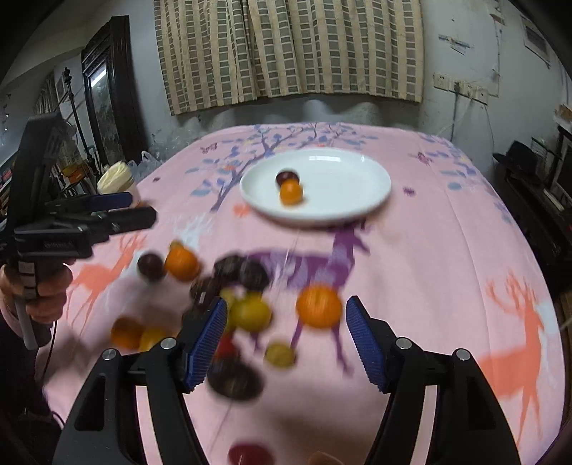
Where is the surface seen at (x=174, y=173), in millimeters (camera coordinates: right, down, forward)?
(-303, -188, 514)

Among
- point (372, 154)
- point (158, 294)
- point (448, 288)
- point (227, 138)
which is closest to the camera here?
point (448, 288)

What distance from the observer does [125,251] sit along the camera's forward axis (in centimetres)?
31.8

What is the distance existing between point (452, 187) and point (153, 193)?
65.9cm

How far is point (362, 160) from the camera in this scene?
39.4 centimetres

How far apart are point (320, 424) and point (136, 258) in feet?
1.130

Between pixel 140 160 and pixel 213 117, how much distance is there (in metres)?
0.552

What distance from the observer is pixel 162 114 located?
1176 millimetres

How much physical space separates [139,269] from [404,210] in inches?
15.69

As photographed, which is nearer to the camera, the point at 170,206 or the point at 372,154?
the point at 170,206

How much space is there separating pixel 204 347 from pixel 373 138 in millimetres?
641

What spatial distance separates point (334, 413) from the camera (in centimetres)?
13.6

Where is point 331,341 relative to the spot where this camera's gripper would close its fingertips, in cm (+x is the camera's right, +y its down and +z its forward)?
(4.0, 5.3, 5.7)

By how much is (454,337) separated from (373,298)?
0.330ft

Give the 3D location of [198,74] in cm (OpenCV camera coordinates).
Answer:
(-49.6, -95.0, 88.7)

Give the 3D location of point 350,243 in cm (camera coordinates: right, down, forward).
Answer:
(8.0, -0.1, 27.3)

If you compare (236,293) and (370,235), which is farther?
(370,235)

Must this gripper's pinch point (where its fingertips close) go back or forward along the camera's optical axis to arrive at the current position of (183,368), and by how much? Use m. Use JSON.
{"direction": "back", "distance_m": 0.067}

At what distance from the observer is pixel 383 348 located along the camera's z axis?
73 millimetres

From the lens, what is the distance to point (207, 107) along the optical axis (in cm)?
103.5

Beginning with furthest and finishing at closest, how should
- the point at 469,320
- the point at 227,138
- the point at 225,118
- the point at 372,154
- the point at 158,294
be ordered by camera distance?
the point at 225,118 → the point at 227,138 → the point at 372,154 → the point at 158,294 → the point at 469,320

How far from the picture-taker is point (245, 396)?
144 millimetres

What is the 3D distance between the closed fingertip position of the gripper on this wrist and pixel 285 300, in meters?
0.100

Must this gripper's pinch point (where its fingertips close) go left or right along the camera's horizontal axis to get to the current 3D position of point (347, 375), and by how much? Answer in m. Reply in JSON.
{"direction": "right", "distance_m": 0.050}

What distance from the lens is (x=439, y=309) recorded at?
185 millimetres

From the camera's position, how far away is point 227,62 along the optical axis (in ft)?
2.539
